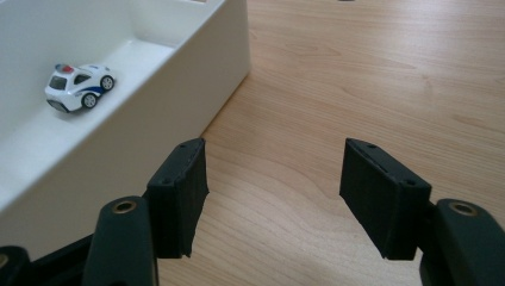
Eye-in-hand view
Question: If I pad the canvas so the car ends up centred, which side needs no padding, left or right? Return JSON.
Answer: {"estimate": "right"}

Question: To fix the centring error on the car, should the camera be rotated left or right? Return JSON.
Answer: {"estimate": "left"}

